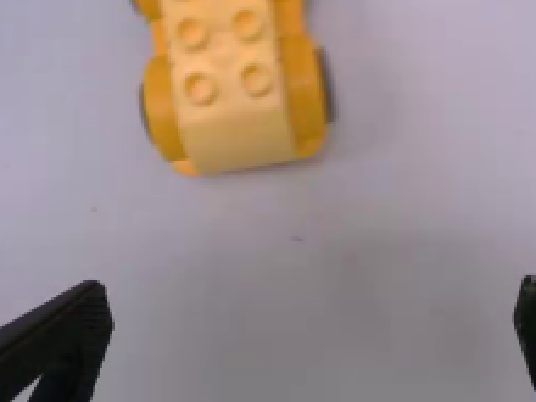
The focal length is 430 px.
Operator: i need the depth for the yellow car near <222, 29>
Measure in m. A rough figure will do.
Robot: 0.12m
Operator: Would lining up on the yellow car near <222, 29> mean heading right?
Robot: no
